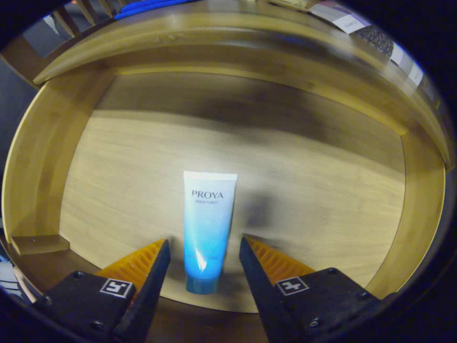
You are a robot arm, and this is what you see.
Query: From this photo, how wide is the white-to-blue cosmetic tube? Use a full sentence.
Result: The true width of the white-to-blue cosmetic tube is 40 mm.
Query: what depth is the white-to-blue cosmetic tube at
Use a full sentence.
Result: The depth of the white-to-blue cosmetic tube is 139 mm.
